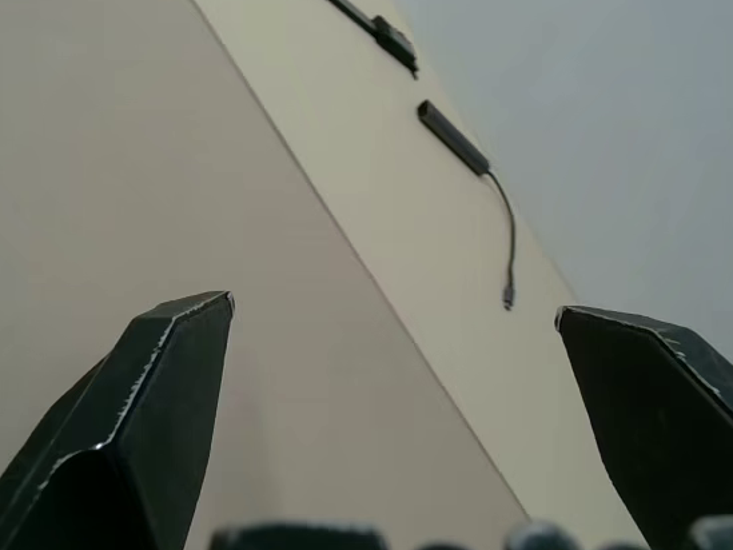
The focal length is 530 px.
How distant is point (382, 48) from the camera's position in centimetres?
49.0

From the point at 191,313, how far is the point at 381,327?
186mm

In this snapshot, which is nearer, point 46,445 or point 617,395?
point 46,445

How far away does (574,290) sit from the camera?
0.620m

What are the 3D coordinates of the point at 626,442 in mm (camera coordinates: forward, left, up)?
(79, -39, -25)

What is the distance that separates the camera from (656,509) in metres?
0.073

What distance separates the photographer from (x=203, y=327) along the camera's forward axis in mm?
84

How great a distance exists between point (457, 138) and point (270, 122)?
0.260 meters

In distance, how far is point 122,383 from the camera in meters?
0.062

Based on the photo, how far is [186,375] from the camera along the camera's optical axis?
0.074 meters

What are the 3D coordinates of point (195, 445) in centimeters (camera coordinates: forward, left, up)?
(7.8, 2.5, -2.5)

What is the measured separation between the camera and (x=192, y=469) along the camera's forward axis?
0.076 m

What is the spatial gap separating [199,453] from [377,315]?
18.6 cm

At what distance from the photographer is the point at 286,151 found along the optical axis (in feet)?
0.886

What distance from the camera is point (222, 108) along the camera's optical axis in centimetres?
24.5

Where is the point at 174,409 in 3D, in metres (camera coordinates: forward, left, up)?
(0.069, 0.025, -0.018)

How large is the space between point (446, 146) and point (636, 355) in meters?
0.452

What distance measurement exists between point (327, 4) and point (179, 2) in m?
0.207

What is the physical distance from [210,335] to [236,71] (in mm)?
219
